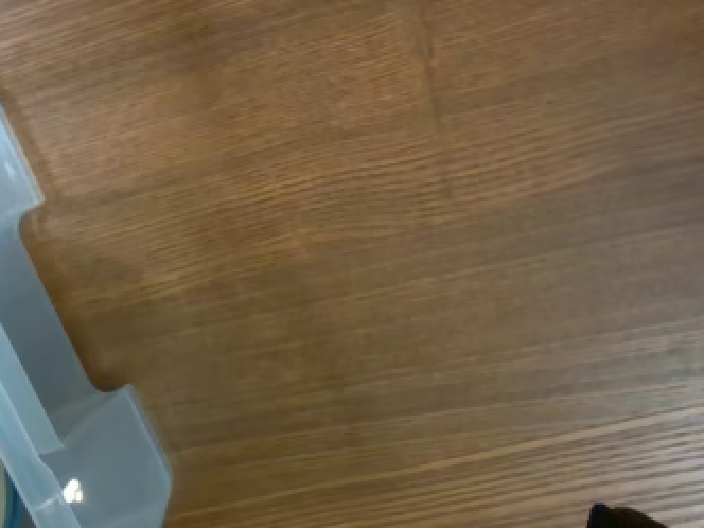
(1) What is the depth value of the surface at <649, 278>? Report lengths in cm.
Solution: 34.0 centimeters
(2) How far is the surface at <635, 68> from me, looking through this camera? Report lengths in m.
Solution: 0.324 meters
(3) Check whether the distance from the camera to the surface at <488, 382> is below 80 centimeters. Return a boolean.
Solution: true
